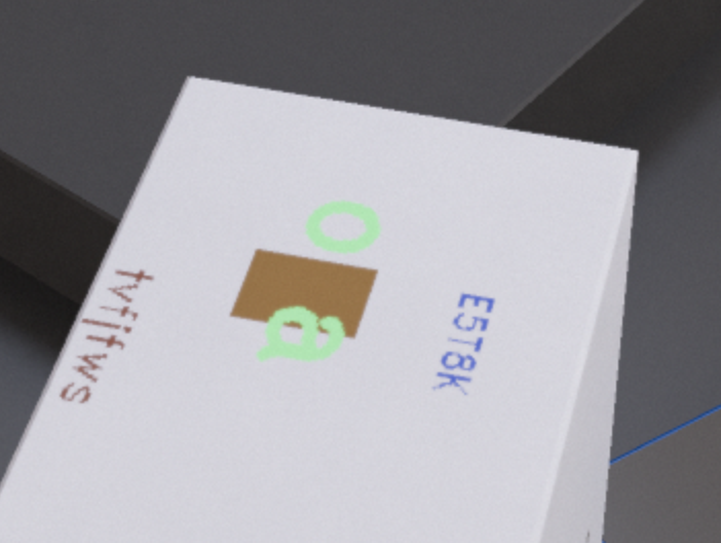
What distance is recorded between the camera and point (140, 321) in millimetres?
296

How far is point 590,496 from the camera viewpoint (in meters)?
0.336

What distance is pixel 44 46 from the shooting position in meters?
0.526

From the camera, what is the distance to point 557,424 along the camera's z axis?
0.932 ft

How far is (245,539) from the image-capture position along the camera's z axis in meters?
0.273

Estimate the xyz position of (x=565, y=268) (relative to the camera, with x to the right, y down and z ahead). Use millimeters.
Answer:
(25, 0, 301)

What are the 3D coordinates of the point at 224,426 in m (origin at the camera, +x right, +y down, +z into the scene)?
(-0.015, 0.017, 0.284)

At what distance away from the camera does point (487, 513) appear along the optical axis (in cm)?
27.5

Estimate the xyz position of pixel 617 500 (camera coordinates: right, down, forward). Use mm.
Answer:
(48, 43, 472)

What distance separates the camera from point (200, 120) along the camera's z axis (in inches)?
12.60

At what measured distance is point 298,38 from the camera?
20.78 inches

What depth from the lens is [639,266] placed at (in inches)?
20.73
